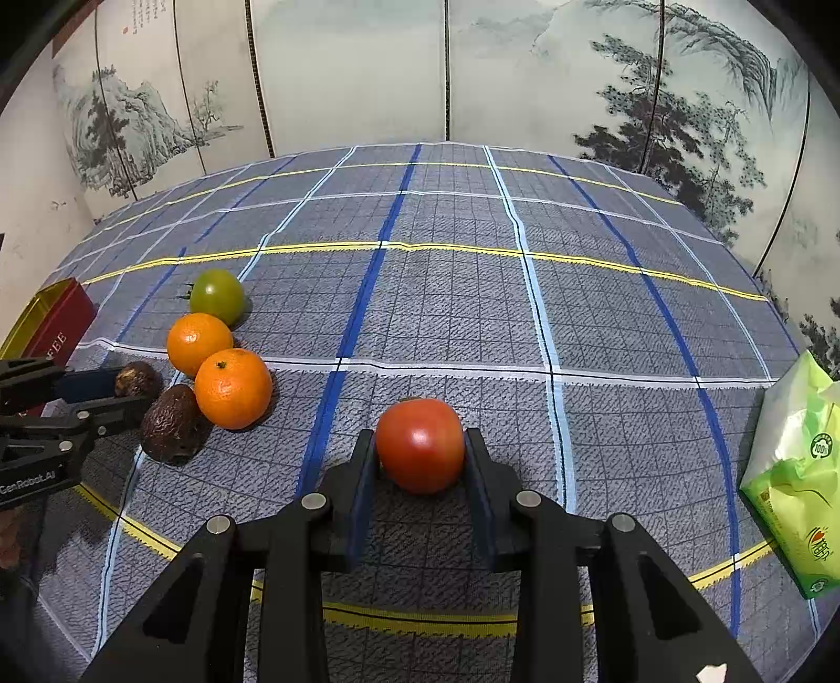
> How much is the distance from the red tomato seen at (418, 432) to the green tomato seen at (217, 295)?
Just about 5.6 inches.
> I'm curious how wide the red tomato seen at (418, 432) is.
It measures about 1.1 inches.
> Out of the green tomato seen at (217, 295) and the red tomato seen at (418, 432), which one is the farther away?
The green tomato is more distant.
